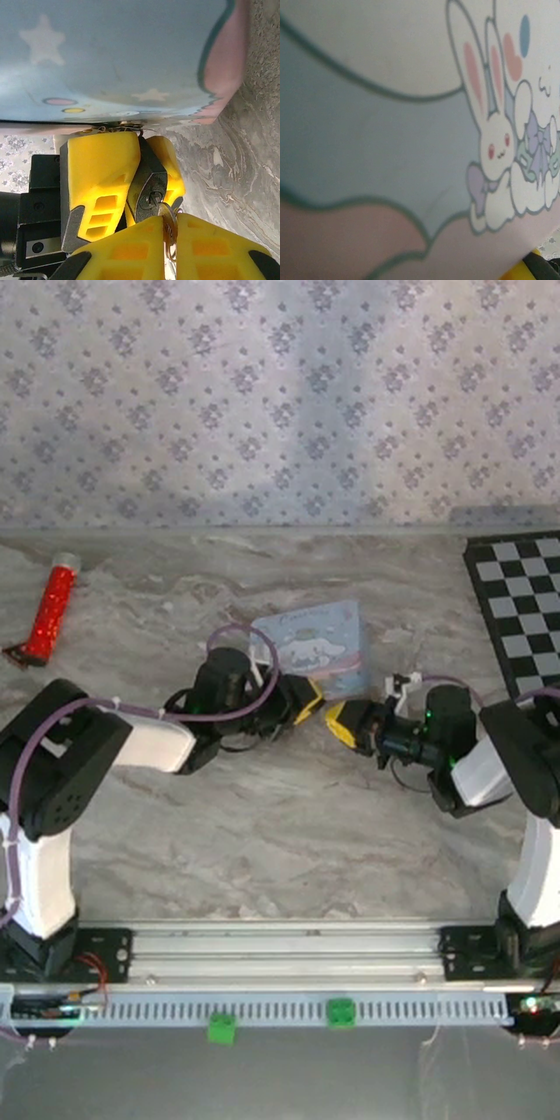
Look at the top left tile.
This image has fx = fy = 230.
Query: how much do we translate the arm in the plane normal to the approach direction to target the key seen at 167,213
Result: left: 0.1 centimeters, up: 1.0 centimeters
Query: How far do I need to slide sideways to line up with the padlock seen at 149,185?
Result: left: 0.8 centimeters
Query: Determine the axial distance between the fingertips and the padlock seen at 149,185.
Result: 0.8 centimeters
